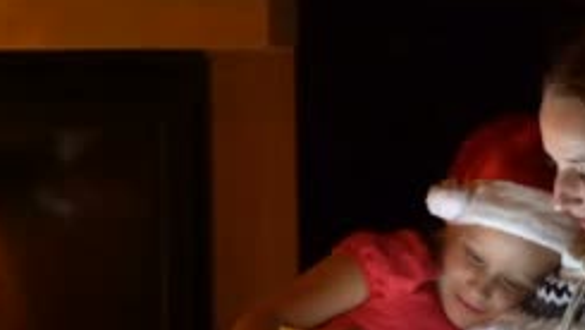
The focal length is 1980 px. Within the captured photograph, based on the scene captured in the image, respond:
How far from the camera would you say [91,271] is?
10.1ft

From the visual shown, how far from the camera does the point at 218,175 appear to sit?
121 inches

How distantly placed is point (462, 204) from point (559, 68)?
228mm

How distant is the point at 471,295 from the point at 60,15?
91 cm

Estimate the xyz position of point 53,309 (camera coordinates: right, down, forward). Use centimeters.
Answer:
(-37, 22, 307)

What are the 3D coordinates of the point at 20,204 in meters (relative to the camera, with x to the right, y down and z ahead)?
(-0.42, 0.06, 3.06)

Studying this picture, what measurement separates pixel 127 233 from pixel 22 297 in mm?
192

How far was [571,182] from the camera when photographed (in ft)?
6.93

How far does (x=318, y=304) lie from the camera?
244cm

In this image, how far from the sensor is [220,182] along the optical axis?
3069 mm

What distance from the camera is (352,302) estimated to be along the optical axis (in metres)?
2.45

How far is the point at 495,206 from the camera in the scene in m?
2.26

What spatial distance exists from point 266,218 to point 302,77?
0.84 metres

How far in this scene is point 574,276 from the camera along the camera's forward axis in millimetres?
2181

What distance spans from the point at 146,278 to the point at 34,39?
412 mm

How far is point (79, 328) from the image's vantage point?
3.08 m

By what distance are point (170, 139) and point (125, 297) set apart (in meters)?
0.26

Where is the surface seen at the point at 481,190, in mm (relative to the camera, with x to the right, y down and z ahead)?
(217, 29, 2277)
